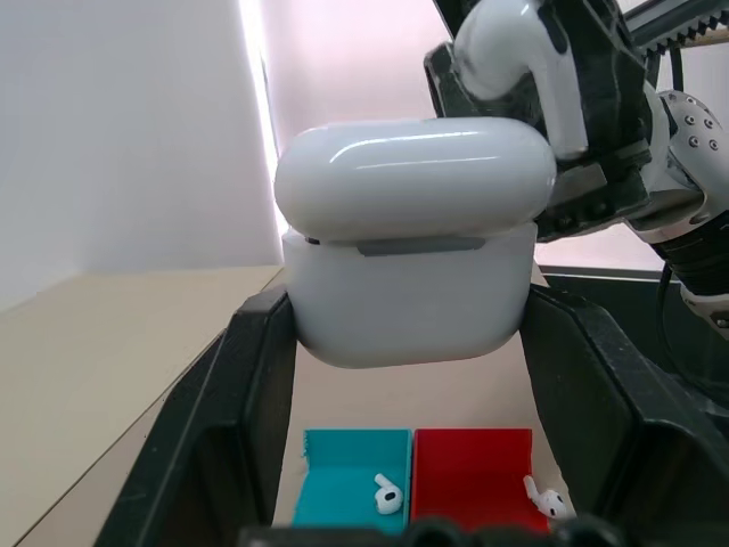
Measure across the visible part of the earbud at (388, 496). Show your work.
True span ~ 2.0 cm
Edge pixels: (388, 480), (388, 514)
Span in the image = 514 - 480 = 34 px
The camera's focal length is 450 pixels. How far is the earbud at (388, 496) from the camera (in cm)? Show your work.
Depth = focal length * true span / span in the image = 450 * 2.0 / 34 = 26.5 cm
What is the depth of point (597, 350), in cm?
6.7
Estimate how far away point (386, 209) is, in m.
0.074
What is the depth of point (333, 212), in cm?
7.4
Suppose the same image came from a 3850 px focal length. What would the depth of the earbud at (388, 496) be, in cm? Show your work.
Depth = focal length * true span / span in the image = 3850 * 2.0 / 34 = 226.5 cm
